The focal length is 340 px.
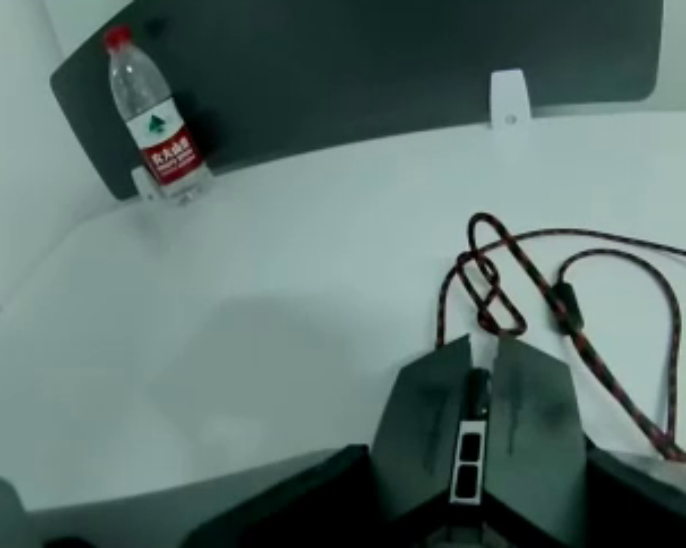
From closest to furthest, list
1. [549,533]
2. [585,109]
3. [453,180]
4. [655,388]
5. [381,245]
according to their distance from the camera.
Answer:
[549,533]
[655,388]
[381,245]
[453,180]
[585,109]

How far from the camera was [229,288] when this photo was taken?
25.2cm

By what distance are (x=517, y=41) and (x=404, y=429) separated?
337mm

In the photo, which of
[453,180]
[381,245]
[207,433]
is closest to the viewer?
[207,433]

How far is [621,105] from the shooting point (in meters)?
0.266

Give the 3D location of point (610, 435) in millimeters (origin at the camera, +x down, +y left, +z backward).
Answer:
(57, -87, -84)

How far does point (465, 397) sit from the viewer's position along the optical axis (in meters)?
0.103

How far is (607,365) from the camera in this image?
102 millimetres

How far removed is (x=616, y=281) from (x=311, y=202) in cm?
24.9

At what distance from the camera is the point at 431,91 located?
1.060 feet

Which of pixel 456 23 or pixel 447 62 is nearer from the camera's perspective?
pixel 456 23

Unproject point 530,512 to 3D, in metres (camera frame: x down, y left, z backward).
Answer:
(0.061, -0.042, -0.064)

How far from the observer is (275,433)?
147mm

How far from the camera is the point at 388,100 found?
1.138 ft

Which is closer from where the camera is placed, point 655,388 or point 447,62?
point 655,388

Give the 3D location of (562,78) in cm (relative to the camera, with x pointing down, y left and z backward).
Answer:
(-19.8, -19.6, -25.7)

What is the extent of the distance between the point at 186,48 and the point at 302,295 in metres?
0.357

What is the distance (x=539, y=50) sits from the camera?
0.824 feet

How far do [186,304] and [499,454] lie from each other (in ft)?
0.780

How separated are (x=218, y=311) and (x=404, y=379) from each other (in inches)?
6.11

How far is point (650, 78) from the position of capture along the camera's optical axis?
0.213 meters

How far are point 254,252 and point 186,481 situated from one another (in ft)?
0.553

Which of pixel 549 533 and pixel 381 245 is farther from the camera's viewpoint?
pixel 381 245
